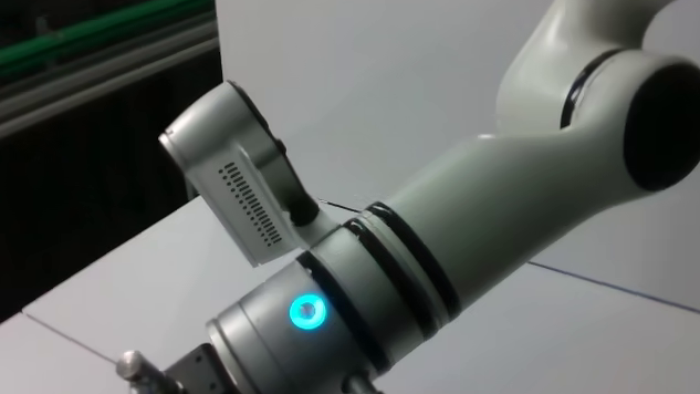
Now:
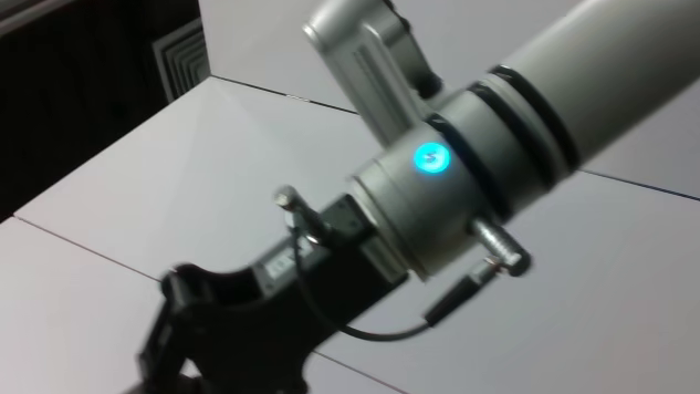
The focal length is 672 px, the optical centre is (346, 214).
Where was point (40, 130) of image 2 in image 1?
[60, 220]
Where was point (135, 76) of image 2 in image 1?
[158, 171]
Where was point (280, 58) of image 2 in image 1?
[301, 163]
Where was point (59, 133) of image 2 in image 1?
[78, 224]
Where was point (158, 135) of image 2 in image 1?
[175, 234]
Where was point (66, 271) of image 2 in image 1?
[68, 375]
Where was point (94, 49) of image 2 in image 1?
[120, 144]
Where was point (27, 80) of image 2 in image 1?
[52, 171]
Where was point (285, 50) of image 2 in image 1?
[307, 155]
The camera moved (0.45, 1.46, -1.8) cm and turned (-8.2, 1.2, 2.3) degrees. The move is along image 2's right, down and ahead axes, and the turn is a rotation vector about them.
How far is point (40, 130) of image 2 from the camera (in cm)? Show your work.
Match in image 1: (60, 220)
Lens distortion: small
With the camera's turn undone = (60, 220) rotated by (8.2, -1.2, -2.3) degrees = (39, 135)
Disparity in y = 135 − 130 = 5 px, too small to triangulate
Depth ≈ 215.8 cm
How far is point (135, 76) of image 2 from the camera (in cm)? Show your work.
Match in image 1: (158, 171)
Lens distortion: small
With the camera's turn undone = (158, 171) rotated by (8.2, -1.2, -2.3) degrees = (135, 80)
Disparity in y = 80 − 76 = 4 px, too small to triangulate
Depth ≈ 239.4 cm
